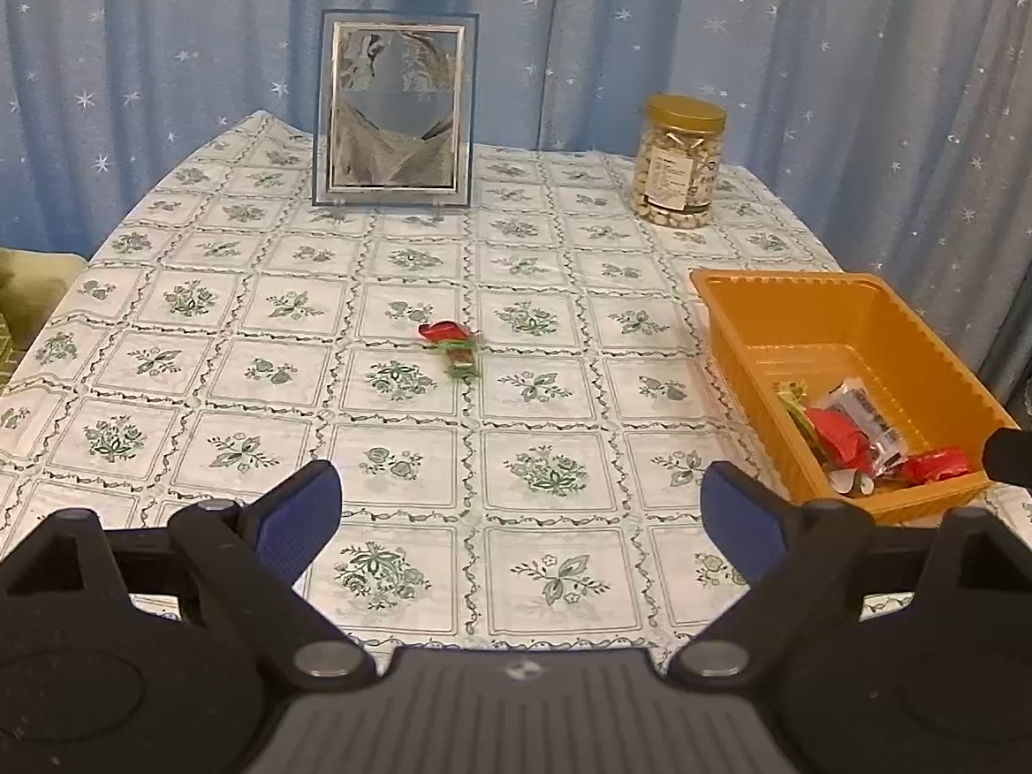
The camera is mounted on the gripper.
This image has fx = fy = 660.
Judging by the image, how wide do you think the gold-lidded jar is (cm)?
9.5
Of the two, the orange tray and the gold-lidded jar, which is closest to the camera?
orange tray
